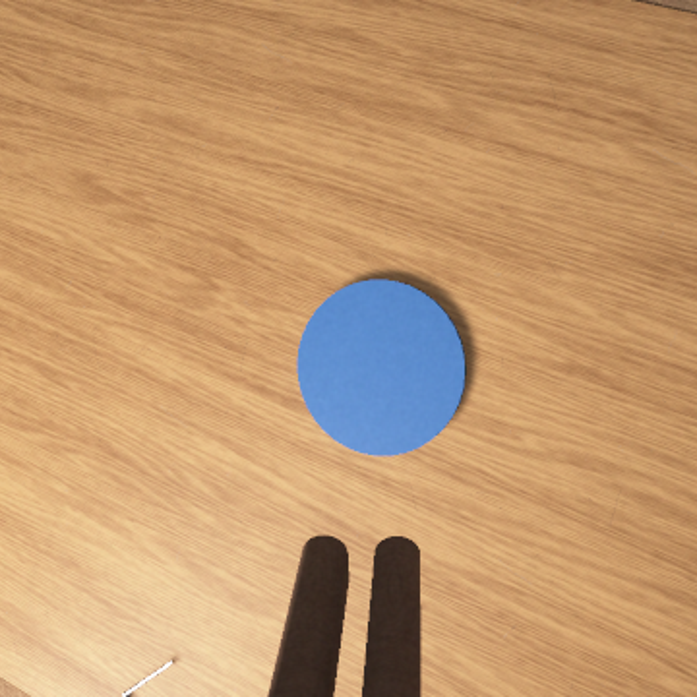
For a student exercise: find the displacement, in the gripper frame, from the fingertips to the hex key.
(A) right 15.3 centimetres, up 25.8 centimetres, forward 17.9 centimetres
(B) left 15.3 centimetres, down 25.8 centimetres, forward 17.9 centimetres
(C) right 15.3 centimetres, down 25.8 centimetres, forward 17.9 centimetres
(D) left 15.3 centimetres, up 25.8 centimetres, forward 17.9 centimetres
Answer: B
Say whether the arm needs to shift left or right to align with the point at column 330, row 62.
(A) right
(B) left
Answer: B
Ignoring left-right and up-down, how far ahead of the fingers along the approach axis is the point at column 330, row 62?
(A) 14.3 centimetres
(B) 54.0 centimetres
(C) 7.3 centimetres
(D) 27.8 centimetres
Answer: D
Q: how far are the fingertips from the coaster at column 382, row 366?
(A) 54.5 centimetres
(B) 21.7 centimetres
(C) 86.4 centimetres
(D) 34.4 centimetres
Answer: B
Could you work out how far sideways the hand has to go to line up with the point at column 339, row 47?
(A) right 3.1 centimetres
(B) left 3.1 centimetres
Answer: B
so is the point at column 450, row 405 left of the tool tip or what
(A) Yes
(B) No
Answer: B
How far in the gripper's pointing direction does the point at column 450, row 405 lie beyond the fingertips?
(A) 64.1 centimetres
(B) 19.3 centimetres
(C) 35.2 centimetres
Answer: B
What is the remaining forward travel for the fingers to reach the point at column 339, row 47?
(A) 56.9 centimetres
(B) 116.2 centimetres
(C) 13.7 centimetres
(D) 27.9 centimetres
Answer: D
